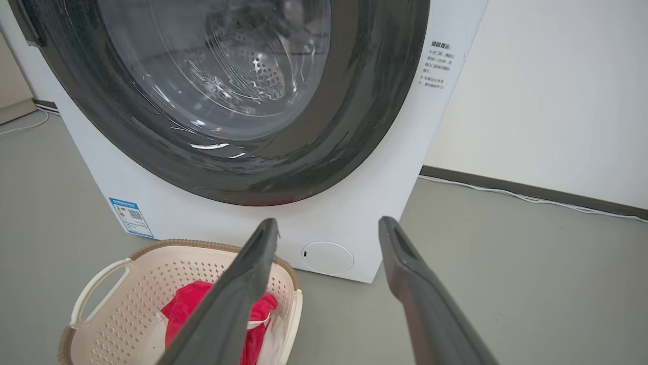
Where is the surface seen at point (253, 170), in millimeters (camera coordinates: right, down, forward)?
(-107, -19, 380)

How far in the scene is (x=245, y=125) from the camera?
37.8 cm

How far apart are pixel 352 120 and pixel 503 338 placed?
0.573 meters

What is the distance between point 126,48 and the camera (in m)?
0.338

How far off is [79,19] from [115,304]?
412 millimetres

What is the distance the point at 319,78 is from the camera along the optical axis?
11.48 inches

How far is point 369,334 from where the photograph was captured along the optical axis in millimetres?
495

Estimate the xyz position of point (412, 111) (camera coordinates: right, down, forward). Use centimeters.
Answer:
(11.2, -9.1, 31.4)

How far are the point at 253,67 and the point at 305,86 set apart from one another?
0.088 m

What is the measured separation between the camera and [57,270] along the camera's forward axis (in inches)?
21.13

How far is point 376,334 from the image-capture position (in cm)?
49.6

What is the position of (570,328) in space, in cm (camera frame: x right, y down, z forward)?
(55.6, 32.6, 53.5)

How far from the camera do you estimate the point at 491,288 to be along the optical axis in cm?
60.4

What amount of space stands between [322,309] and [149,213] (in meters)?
0.431

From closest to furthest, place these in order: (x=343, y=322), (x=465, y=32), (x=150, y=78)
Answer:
(x=465, y=32)
(x=150, y=78)
(x=343, y=322)

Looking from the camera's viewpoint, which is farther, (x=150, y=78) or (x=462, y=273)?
(x=462, y=273)

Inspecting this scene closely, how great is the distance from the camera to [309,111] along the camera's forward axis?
308mm

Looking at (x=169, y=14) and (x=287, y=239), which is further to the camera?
(x=287, y=239)

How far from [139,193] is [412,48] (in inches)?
22.08

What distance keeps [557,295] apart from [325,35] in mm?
800

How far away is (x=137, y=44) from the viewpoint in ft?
1.111

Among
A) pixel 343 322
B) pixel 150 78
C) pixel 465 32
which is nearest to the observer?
pixel 465 32
